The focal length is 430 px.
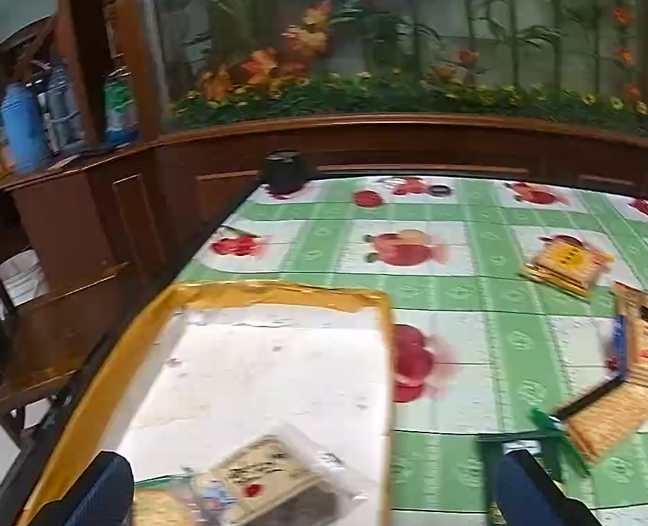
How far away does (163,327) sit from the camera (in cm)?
32.8

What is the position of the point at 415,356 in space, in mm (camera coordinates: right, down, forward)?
(71, 71, 319)

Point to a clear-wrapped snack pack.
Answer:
(275,489)

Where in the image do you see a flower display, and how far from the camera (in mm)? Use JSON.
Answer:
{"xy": [404, 11], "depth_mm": 1144}

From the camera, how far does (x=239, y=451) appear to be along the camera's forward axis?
8.11 inches

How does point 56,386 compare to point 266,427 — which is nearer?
point 266,427

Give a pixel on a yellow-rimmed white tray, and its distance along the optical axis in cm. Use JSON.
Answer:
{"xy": [264, 294], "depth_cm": 34.9}

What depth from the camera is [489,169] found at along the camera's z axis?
1.270 meters

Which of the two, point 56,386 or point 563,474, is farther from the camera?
point 56,386

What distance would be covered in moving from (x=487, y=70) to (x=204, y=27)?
901 mm

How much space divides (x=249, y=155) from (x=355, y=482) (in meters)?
1.254

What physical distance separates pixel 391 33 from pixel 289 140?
1.552 ft

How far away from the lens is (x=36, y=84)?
133.3cm

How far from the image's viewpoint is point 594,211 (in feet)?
1.797

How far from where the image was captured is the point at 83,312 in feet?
2.999

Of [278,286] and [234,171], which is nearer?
[278,286]

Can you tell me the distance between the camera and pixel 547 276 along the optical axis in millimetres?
384

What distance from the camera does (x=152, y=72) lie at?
1.292 m

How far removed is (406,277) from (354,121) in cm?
94.4

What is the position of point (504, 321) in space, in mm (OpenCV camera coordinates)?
(156, 47, 345)
